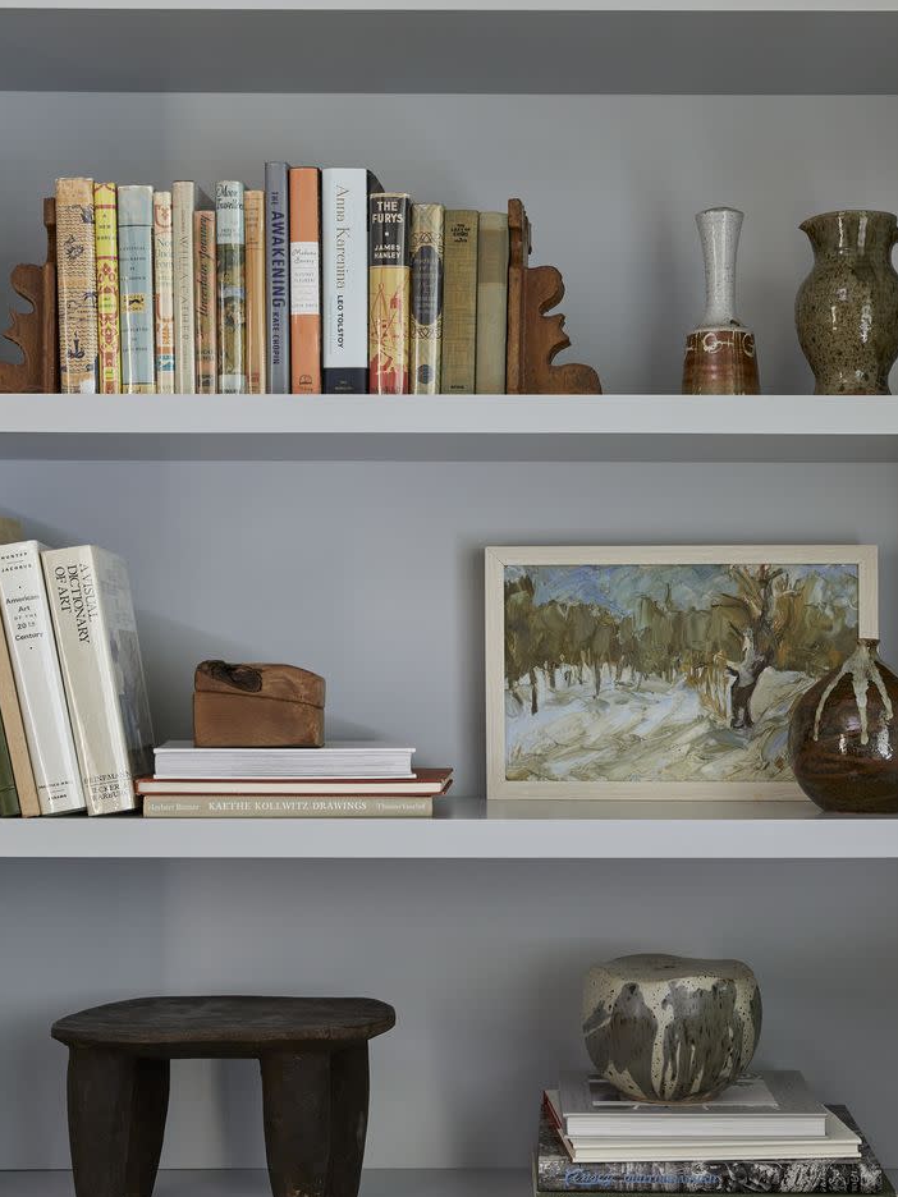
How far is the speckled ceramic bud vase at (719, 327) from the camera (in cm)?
163.7
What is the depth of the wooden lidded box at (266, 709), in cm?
158.0
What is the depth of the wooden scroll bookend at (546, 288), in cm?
161.1
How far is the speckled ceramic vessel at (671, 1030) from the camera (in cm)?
155.9
